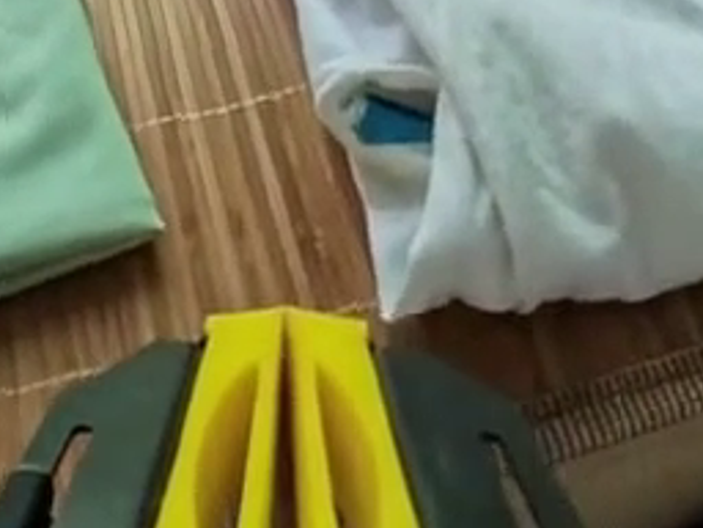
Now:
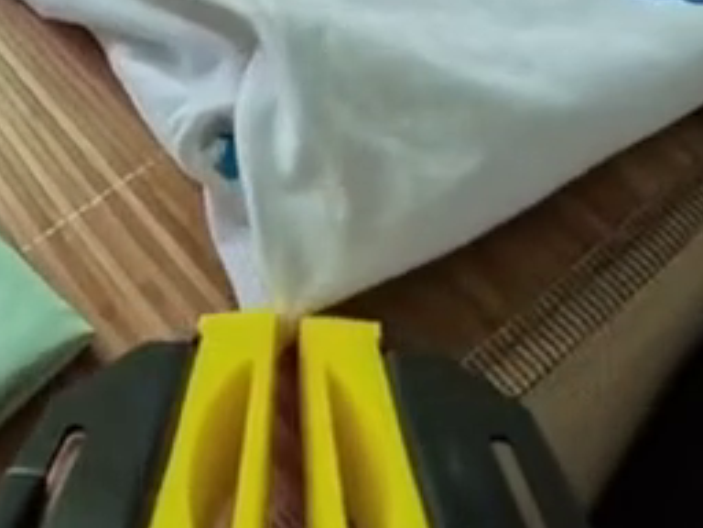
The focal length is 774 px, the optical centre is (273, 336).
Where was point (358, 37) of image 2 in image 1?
[542, 47]
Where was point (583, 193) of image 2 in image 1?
[697, 291]
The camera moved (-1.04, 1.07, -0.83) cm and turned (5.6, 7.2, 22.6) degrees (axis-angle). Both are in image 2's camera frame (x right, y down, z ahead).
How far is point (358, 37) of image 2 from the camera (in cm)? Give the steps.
Same point in image 1: (542, 47)
Lens distortion: too large to triangulate
Depth by eye ~ 20.7 cm
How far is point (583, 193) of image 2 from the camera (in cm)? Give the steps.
Same point in image 1: (697, 291)
Lens distortion: too large to triangulate
Depth by eye ~ 22.7 cm
